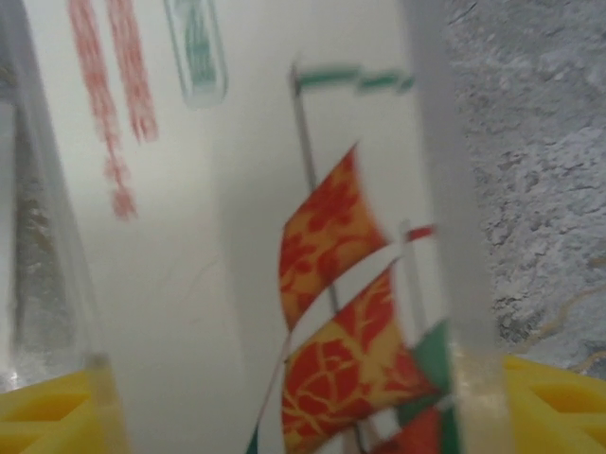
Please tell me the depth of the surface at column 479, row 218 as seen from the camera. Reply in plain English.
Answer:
Looks like 0.100 meters.
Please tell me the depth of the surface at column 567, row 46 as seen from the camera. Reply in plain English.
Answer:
Looks like 0.093 meters.
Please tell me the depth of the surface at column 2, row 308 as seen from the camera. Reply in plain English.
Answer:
Looks like 0.114 meters.
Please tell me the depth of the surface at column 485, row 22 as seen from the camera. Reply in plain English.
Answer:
Looks like 0.094 meters.
